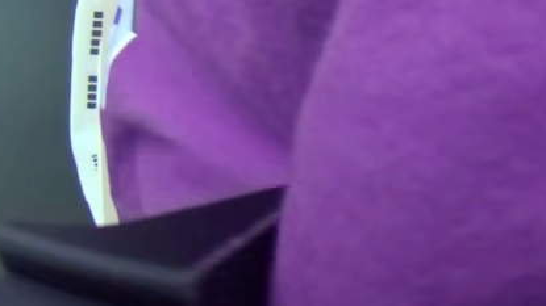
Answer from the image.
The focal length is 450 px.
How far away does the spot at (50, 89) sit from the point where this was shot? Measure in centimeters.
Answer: 148 cm.
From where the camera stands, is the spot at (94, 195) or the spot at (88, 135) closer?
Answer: The spot at (94, 195).
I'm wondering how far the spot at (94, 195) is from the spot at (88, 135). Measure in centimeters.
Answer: 24 cm.
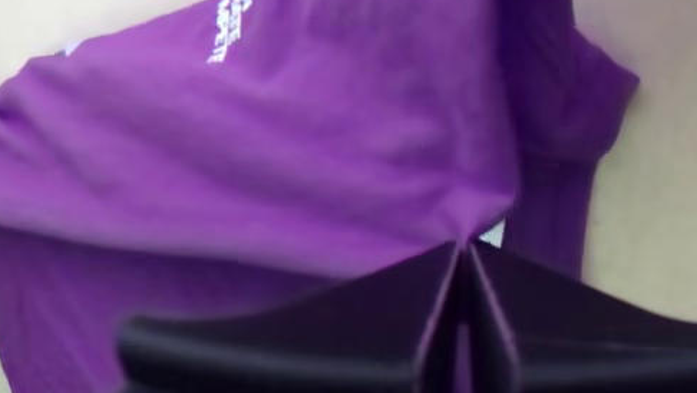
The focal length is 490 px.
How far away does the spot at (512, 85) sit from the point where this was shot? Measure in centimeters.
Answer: 14 cm.
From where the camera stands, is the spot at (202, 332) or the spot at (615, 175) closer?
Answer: The spot at (202, 332).
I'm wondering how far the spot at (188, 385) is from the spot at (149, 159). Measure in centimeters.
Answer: 17 cm.
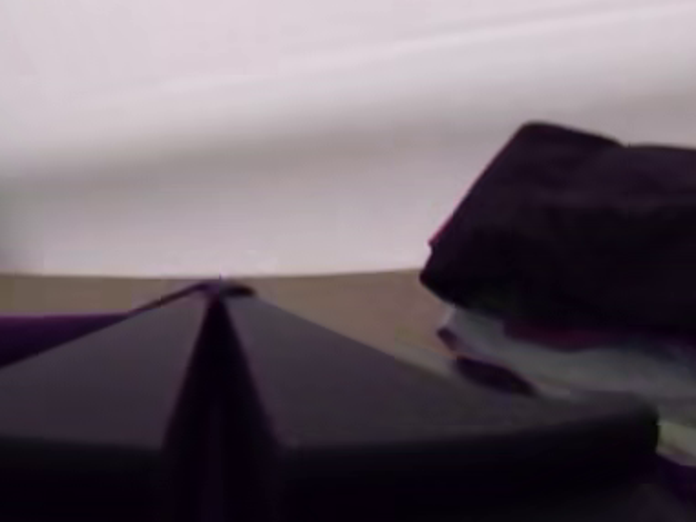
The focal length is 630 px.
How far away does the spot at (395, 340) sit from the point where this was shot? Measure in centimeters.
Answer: 59 cm.
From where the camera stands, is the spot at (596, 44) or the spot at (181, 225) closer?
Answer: The spot at (596, 44).
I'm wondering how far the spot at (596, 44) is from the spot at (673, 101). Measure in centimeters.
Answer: 12 cm.
